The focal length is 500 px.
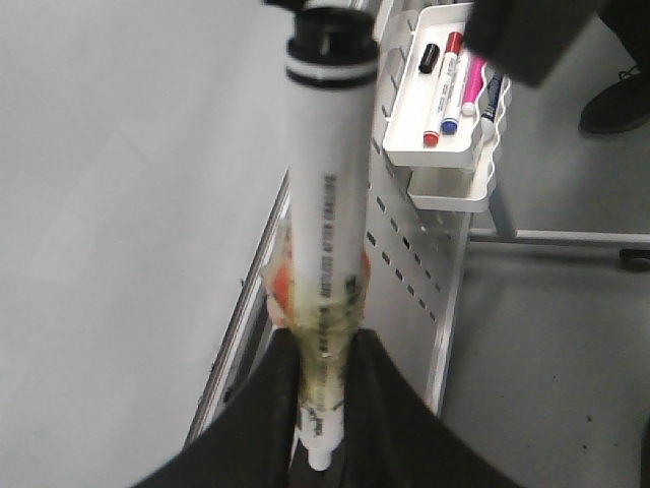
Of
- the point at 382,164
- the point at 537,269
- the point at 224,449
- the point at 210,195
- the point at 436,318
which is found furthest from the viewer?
the point at 537,269

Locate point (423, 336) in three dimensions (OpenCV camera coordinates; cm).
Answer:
(11.9, 13.8, 61.6)

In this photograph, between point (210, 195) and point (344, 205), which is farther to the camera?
point (210, 195)

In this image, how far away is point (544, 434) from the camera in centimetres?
89.7

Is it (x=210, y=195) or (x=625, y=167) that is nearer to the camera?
(x=210, y=195)

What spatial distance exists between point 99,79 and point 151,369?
139 mm

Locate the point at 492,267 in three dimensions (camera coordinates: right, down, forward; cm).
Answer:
(36.7, 9.7, 110.8)

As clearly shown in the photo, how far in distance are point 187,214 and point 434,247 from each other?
17.24 inches

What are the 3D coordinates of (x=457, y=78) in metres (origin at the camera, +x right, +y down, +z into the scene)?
(0.135, -0.148, 0.514)

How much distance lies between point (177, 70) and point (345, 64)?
0.675 feet

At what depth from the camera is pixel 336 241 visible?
9.5cm

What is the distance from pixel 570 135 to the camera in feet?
3.948

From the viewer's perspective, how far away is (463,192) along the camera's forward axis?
547 mm

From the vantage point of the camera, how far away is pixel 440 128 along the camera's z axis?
0.495 metres

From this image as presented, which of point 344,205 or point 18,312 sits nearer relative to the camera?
point 344,205

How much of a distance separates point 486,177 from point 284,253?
47.2 cm

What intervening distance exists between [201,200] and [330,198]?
19.8 cm

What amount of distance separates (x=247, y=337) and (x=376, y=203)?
225 mm

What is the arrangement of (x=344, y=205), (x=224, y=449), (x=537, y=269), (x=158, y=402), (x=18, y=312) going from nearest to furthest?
(x=224, y=449) < (x=344, y=205) < (x=18, y=312) < (x=158, y=402) < (x=537, y=269)

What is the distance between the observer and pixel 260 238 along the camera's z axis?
0.320m

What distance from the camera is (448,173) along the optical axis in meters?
0.566

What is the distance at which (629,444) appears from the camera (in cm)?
84.1

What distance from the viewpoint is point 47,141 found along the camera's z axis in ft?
0.665
